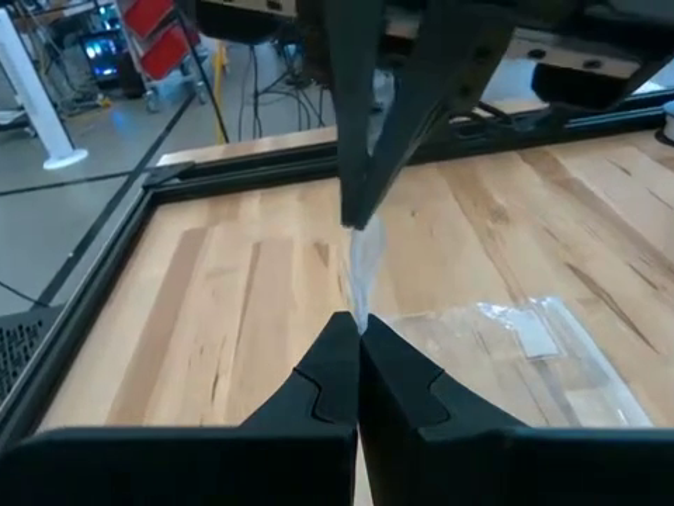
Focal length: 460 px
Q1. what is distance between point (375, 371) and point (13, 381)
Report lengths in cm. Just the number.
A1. 67.5

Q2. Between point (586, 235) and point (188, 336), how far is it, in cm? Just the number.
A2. 36.6

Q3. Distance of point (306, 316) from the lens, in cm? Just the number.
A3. 38.3

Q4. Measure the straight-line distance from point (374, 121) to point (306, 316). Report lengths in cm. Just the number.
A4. 23.9

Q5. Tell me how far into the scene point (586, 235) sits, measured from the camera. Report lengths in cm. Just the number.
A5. 42.3

